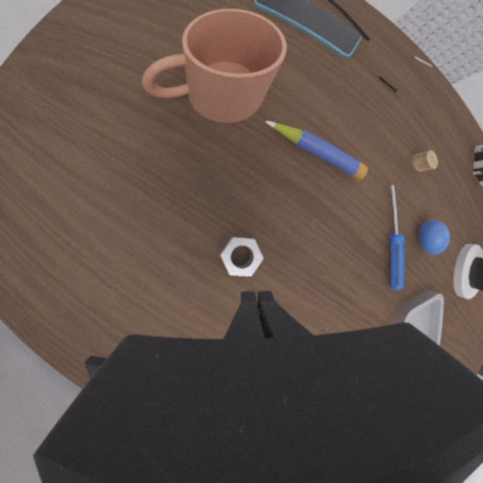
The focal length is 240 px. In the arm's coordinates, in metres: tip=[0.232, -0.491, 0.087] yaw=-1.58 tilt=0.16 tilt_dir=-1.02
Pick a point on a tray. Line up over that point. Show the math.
Tray: pixel (424, 316)
Where the gripper would land: (240, 274)
Offset right in the image ≈ 0.264 m
Offset up in the image ≈ -0.083 m
Image right, in the arm's axes = (cos(yaw), sin(yaw)) = (cos(-1.58), sin(-1.58)) = (-0.009, -1.000)
Image up, in the arm's axes = (-sin(yaw), cos(yaw)) = (1.000, -0.009)
Move = offset right · image right + offset up · image up = 0.264 · (-0.009, -1.000) + (-0.083) · (1.000, -0.009) = (-0.085, -0.263) m
Goal = tip + move = (0.232, -0.491) + (-0.085, -0.263) = (0.147, -0.754) m
Length of the move = √((-0.085)² + (-0.263)²) = 0.276 m
Lined up before moving (within 0.02 m)? 0.276 ≥ 0.02, so no
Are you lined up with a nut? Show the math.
Nut: pixel (250, 263)
Where the gripper would land: (240, 274)
Offset right in the image ≈ 0.008 m
Offset up in the image ≈ 0.012 m
Image right, in the arm's axes = (cos(yaw), sin(yaw)) = (cos(-1.58), sin(-1.58)) = (-0.009, -1.000)
Image up, in the arm's axes = (-sin(yaw), cos(yaw)) = (1.000, -0.009)
Move = offset right · image right + offset up · image up = 0.008 · (-0.009, -1.000) + 0.012 · (1.000, -0.009) = (0.012, -0.008) m
Goal = tip + move = (0.232, -0.491) + (0.012, -0.008) = (0.244, -0.499) m
Length of the move = √(0.012² + (-0.008)²) = 0.014 m
Lined up (within 0.02 m)? 0.014 < 0.02, so yes
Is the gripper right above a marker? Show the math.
Marker: pixel (323, 150)
Where the gripper would land: (240, 274)
Offset right in the image ≈ 0.080 m
Offset up in the image ≈ 0.118 m
Image right, in the arm's axes = (cos(yaw), sin(yaw)) = (cos(-1.58), sin(-1.58)) = (-0.009, -1.000)
Image up, in the arm's axes = (-sin(yaw), cos(yaw)) = (1.000, -0.009)
Move = offset right · image right + offset up · image up = 0.080 · (-0.009, -1.000) + 0.118 · (1.000, -0.009) = (0.117, -0.081) m
Goal = tip + move = (0.232, -0.491) + (0.117, -0.081) = (0.349, -0.572) m
Length of the move = √(0.117² + (-0.081)²) = 0.142 m
Lined up (within 0.02 m)? 0.142 ≥ 0.02, so no
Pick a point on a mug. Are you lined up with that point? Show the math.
Mug: pixel (224, 52)
Where the gripper would land: (240, 274)
Offset right in the image ≈ -0.015 m
Offset up in the image ≈ 0.219 m
Image right, in the arm's axes = (cos(yaw), sin(yaw)) = (cos(-1.58), sin(-1.58)) = (-0.009, -1.000)
Image up, in the arm's axes = (-sin(yaw), cos(yaw)) = (1.000, -0.009)
Move = offset right · image right + offset up · image up = -0.015 · (-0.009, -1.000) + 0.219 · (1.000, -0.009) = (0.219, 0.013) m
Goal = tip + move = (0.232, -0.491) + (0.219, 0.013) = (0.451, -0.478) m
Length of the move = √(0.219² + 0.013²) = 0.219 m
Lined up (within 0.02 m)? 0.219 ≥ 0.02, so no
